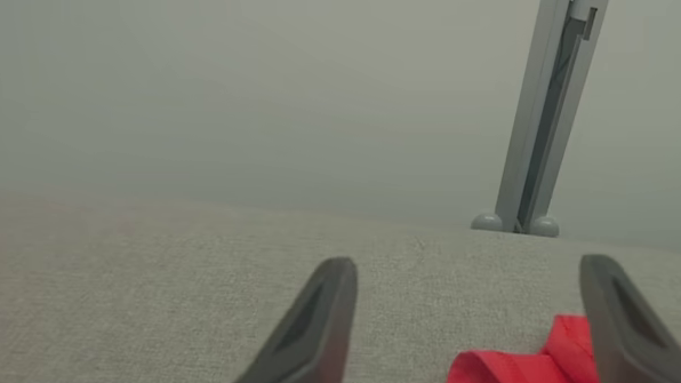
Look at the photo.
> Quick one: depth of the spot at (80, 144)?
0.719 metres
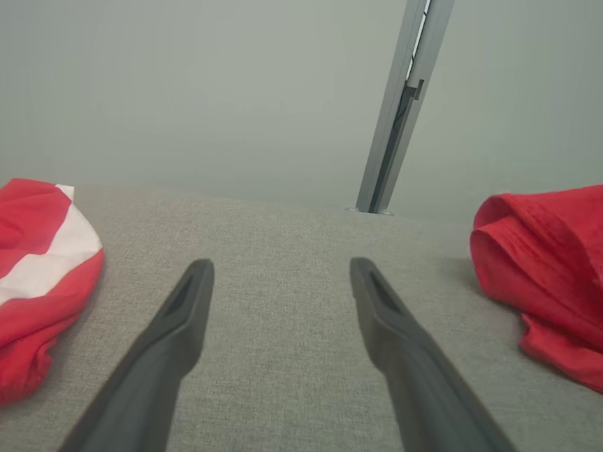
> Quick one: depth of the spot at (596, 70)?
0.601 metres
